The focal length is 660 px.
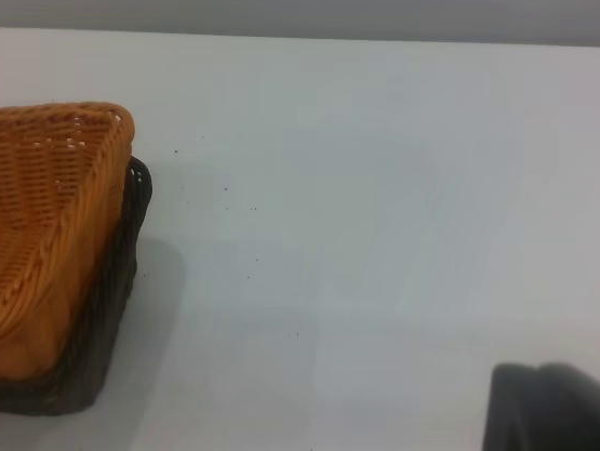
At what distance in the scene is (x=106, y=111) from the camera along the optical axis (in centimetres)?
40.7

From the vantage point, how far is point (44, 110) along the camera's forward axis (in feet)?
1.36

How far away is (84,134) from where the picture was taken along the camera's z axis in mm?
420

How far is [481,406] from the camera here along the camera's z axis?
396mm

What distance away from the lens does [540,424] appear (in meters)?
0.10

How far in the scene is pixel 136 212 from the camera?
1.331ft
